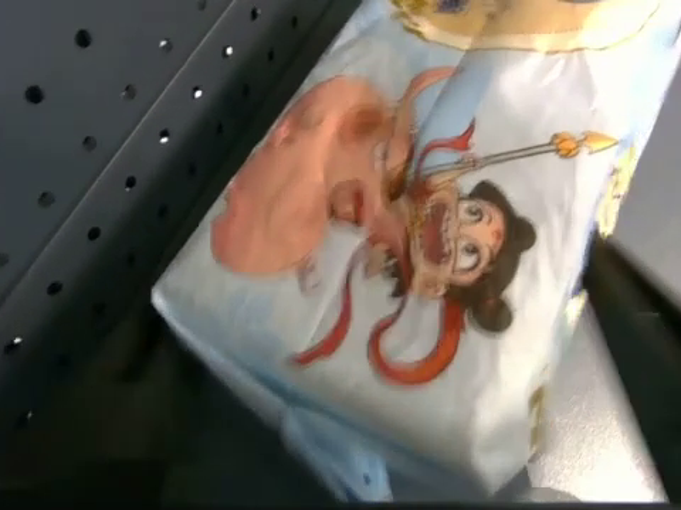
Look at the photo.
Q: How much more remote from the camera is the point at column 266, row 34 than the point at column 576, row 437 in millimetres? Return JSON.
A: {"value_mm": 70}
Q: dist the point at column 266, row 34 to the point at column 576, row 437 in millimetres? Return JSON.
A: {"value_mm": 223}
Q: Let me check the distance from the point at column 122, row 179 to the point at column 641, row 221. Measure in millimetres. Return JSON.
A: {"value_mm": 215}
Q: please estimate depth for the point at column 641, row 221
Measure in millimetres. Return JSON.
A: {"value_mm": 188}
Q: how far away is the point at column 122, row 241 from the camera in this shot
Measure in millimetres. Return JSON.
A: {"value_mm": 205}
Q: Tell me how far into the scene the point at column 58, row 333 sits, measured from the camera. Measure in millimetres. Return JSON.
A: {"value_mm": 195}
